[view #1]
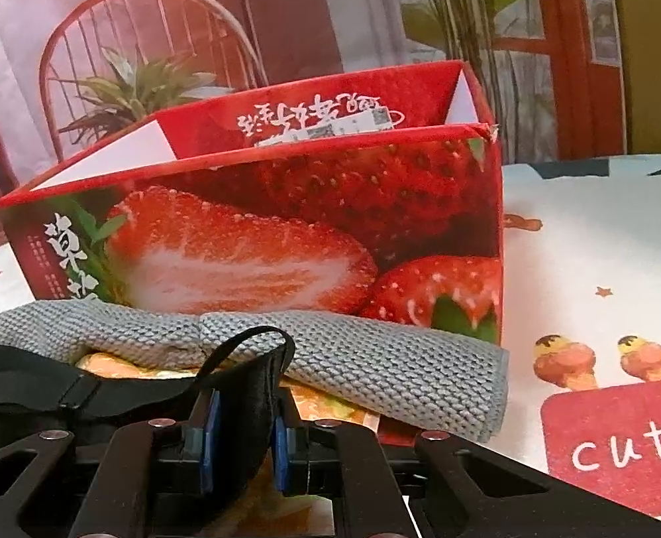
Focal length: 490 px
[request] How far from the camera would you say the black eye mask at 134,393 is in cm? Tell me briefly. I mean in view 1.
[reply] Roughly 16.2 centimeters.
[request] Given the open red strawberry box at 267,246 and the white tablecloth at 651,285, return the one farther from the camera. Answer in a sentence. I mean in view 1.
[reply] The more distant is the white tablecloth.
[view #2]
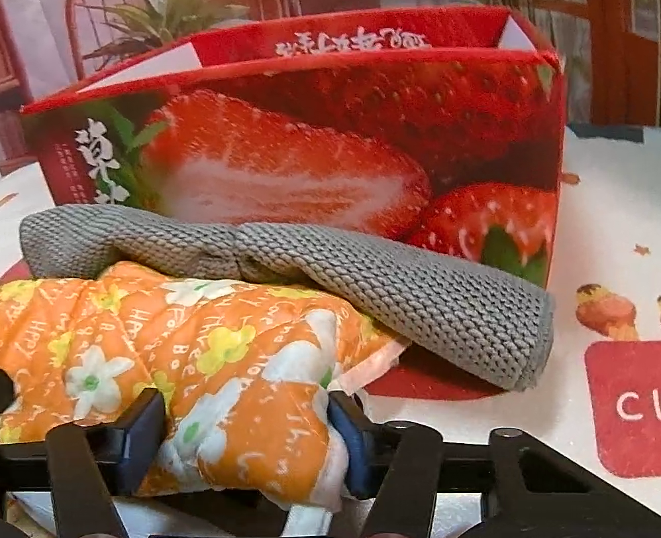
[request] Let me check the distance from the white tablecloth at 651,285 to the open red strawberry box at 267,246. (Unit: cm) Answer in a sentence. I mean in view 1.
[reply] It's about 25.3 centimeters.
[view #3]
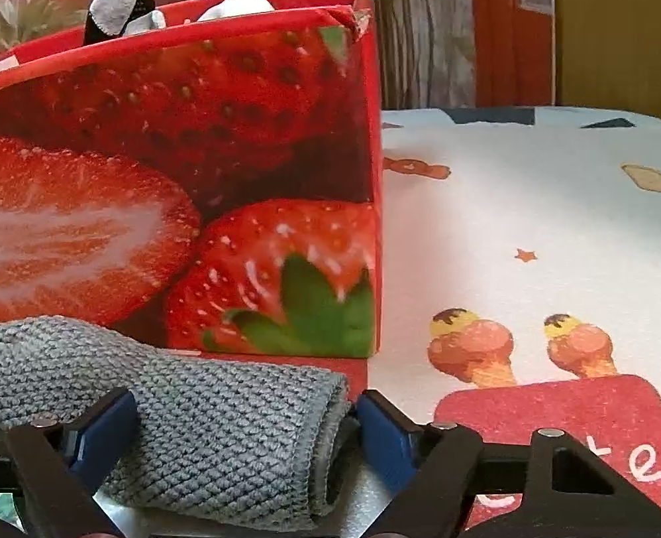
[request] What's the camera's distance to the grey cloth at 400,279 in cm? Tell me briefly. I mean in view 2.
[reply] Somewhere near 19.3 centimeters.
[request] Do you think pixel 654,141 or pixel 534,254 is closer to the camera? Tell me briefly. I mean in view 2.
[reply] Looks like pixel 534,254.
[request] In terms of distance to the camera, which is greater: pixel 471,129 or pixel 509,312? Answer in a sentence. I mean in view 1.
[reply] Pixel 509,312 is further away.
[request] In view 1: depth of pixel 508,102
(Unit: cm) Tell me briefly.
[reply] Around 61.2 centimeters.
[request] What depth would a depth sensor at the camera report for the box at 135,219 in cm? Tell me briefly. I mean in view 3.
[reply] About 16.5 centimeters.
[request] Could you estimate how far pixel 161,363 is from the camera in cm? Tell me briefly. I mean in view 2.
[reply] Approximately 16.7 centimeters.
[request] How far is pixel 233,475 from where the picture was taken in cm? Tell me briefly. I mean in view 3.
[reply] Around 11.2 centimeters.
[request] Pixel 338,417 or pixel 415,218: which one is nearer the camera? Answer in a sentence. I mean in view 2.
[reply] Pixel 338,417 is nearer.
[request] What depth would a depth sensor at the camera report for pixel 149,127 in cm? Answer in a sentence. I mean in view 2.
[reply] That's 24.3 centimeters.
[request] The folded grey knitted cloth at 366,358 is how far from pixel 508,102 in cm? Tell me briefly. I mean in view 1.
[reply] About 53.4 centimeters apart.
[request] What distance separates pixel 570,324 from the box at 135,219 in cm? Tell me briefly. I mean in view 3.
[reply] Around 18.4 centimeters.
